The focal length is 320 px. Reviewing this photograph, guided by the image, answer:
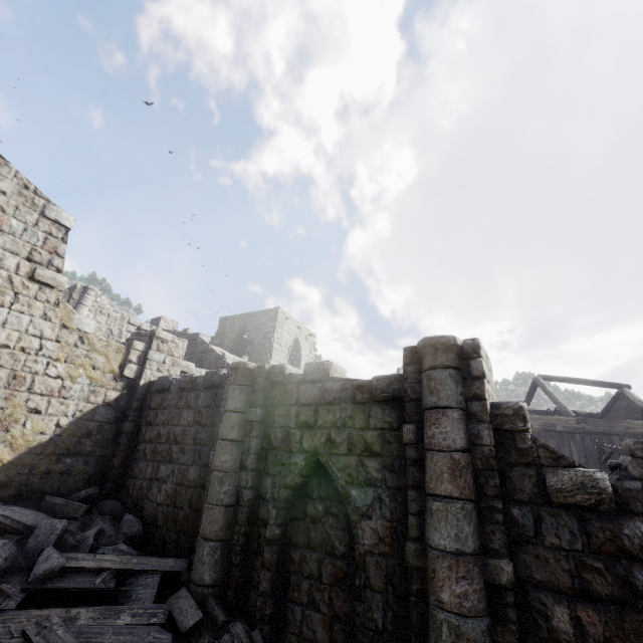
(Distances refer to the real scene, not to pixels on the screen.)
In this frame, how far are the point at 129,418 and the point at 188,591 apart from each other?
555 cm

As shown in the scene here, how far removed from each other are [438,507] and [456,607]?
41.3 inches

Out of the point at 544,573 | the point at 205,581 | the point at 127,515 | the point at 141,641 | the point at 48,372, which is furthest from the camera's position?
the point at 48,372

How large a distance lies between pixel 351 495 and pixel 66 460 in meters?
8.04

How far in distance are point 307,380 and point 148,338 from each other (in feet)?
22.9

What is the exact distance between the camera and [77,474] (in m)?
8.86

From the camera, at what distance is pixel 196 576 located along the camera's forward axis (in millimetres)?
6074

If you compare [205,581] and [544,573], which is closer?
[544,573]

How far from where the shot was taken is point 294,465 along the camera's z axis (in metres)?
6.50

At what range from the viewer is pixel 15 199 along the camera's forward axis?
28.4ft

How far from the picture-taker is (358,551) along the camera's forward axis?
210 inches

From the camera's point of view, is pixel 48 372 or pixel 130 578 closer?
pixel 130 578

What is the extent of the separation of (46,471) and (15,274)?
17.0 feet

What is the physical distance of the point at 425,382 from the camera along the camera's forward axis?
5.28 metres

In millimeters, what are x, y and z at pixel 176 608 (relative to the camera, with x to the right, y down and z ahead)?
(-2554, 5046, 5656)

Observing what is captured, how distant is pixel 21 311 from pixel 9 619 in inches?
263

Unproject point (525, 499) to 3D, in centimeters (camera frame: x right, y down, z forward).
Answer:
(280, 245, 441)

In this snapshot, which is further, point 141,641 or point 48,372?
point 48,372

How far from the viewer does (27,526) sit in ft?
22.1

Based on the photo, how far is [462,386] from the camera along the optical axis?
512 centimetres

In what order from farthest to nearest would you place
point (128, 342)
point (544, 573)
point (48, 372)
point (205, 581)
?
point (128, 342) > point (48, 372) > point (205, 581) > point (544, 573)

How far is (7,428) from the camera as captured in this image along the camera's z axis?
7.79 metres

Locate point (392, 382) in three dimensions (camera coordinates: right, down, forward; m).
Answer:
(1.31, 1.13, 5.96)
